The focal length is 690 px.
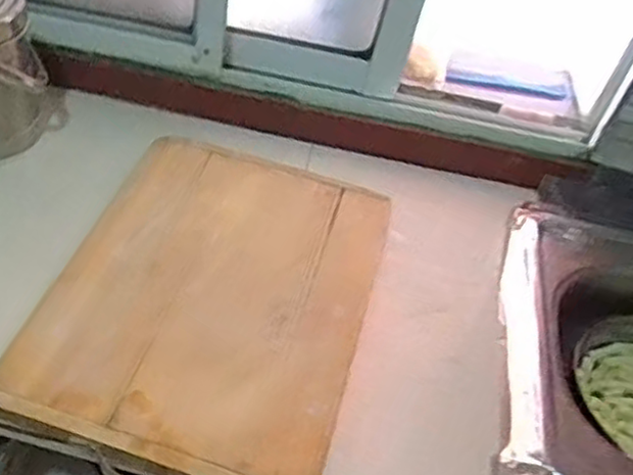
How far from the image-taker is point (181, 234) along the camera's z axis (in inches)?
33.12

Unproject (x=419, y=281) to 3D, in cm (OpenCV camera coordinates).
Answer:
(11.9, 5.8, 88.4)

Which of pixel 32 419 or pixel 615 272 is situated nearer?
pixel 32 419

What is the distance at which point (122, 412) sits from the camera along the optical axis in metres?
0.633

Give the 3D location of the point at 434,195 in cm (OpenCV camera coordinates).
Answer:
(16.3, -5.5, 107.2)

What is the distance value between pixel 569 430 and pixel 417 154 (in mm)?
483

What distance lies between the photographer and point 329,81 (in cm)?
113.2

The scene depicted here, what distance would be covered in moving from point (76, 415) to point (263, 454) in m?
0.184

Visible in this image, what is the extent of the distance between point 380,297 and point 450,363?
0.361 ft

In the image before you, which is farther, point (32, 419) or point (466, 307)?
point (466, 307)

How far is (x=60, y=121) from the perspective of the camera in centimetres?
100.9

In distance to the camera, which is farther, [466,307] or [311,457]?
[466,307]

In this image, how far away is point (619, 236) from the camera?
1.058 m

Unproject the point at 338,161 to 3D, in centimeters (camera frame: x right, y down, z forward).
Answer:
(2.4, -11.1, 110.9)

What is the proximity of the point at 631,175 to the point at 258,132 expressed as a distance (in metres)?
0.543

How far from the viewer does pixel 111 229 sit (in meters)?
0.834

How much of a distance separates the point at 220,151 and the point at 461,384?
1.509ft

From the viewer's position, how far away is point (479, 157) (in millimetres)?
1105

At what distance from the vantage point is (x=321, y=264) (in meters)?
0.857

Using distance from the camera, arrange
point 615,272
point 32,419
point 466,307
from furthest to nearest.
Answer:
1. point 615,272
2. point 466,307
3. point 32,419

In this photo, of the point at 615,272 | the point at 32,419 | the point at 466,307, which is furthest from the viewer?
the point at 615,272

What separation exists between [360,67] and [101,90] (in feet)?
1.339

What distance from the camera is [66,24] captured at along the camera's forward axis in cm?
105.5
